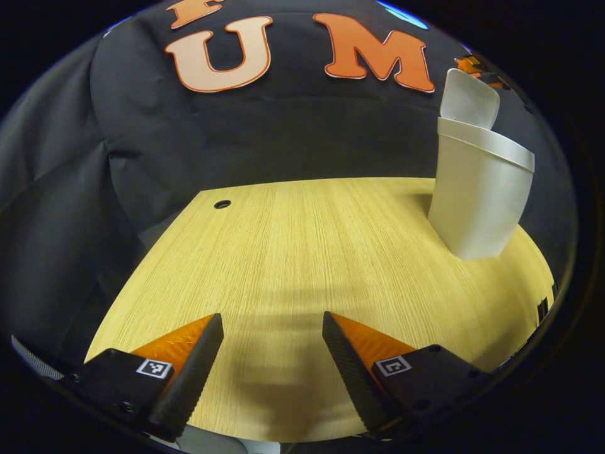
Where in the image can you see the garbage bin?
[476,195]

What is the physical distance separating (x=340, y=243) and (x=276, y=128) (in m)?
0.378

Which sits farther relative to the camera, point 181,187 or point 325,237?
point 181,187

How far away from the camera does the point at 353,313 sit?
21.6 centimetres

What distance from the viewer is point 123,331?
169 mm

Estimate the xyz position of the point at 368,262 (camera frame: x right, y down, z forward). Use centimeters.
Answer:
(10.1, 6.0, 29.1)

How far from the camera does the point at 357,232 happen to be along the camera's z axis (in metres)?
0.360

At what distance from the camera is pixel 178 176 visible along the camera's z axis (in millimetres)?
538

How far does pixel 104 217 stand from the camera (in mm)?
382

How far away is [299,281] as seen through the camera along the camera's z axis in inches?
10.53

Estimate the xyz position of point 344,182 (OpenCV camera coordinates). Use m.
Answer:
(0.123, -0.144, 0.561)

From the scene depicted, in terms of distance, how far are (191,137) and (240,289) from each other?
19.51 inches

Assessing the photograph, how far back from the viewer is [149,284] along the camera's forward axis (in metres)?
0.259

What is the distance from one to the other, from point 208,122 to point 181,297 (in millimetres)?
496

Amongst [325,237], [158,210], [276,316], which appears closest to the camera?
[276,316]

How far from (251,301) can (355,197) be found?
36.5 centimetres

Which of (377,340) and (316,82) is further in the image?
(316,82)

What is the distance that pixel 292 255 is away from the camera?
316 millimetres
